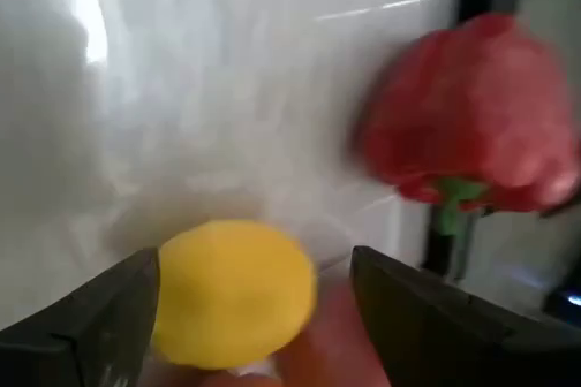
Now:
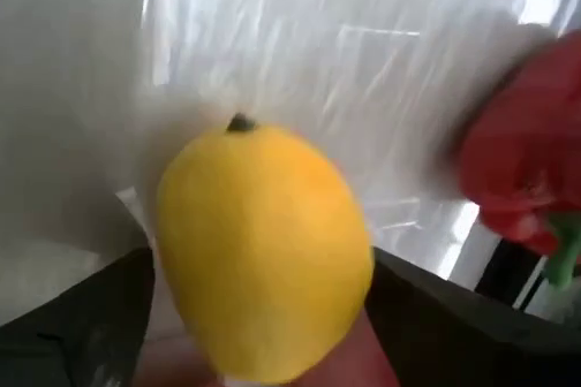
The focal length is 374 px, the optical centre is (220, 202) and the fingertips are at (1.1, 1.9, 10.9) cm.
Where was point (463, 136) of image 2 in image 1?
[359, 133]
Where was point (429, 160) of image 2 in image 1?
[339, 155]
